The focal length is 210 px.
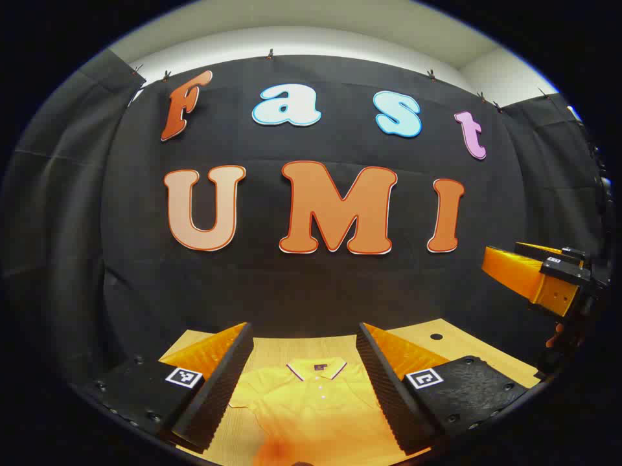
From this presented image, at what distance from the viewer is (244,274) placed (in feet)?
2.142

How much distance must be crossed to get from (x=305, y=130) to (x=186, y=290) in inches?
30.12

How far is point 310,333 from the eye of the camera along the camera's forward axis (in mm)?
696

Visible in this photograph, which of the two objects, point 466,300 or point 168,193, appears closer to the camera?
point 168,193

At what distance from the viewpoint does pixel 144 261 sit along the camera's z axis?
56.8 centimetres

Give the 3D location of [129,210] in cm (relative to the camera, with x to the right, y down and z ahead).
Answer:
(-67.5, -10.0, 54.6)

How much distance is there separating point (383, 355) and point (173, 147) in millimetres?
860

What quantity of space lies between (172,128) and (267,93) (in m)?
0.407

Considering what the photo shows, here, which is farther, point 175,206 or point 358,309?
point 358,309

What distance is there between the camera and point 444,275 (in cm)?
69.0

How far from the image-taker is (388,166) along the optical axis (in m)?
0.621

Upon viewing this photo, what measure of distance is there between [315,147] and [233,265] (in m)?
0.505

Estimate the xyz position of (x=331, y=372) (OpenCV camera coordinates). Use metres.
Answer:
(0.064, 0.469, 0.482)

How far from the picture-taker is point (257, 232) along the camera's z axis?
0.622m

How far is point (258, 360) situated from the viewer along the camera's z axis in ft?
1.779

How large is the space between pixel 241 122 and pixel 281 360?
92.9 cm

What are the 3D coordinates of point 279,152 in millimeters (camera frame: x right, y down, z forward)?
(-97, -289, 602)

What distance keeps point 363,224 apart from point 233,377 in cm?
58.5

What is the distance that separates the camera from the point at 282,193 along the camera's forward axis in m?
0.610

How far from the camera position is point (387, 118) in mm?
621
